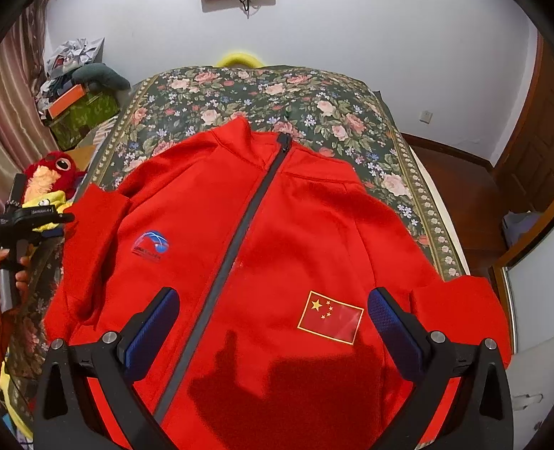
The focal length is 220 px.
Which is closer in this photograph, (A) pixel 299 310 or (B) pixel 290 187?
(A) pixel 299 310

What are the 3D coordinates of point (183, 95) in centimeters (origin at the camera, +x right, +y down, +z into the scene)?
(-23.4, -33.0, 45.4)

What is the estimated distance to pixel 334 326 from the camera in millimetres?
183

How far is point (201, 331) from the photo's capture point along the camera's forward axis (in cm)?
17.3

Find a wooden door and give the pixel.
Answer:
(537, 142)

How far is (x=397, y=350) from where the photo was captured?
71 millimetres

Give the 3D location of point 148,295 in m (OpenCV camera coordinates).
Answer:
(-0.130, 0.071, 0.188)

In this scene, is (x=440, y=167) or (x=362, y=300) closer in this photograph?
(x=362, y=300)

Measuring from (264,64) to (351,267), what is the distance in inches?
52.15

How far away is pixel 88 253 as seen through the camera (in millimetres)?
204

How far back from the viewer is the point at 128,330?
0.209 feet

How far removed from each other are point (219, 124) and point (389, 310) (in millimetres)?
473

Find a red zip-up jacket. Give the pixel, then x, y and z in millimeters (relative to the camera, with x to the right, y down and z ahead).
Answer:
[280, 250], at (3, 24, 211)

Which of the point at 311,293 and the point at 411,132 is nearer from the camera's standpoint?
the point at 311,293

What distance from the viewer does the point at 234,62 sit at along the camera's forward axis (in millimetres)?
1033

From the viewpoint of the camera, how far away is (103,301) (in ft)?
0.619

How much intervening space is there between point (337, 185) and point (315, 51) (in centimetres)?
119.8

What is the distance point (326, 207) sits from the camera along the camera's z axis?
249mm

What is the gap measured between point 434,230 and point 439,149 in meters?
1.560

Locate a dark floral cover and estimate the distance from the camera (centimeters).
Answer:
(244,99), 47.1 centimeters
